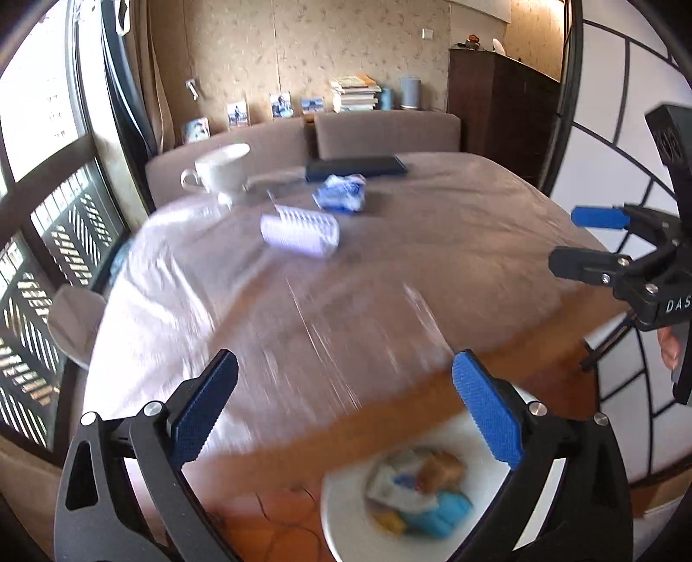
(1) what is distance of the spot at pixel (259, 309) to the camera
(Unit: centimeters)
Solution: 21.4cm.
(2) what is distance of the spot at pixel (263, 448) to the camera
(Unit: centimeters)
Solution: 13.8cm.
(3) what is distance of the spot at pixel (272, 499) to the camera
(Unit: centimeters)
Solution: 11.5cm.
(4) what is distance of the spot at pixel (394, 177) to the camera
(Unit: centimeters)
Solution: 37.9cm.
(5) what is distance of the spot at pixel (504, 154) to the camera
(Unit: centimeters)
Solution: 139.7cm.
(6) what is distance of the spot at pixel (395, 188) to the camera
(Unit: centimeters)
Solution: 35.4cm.
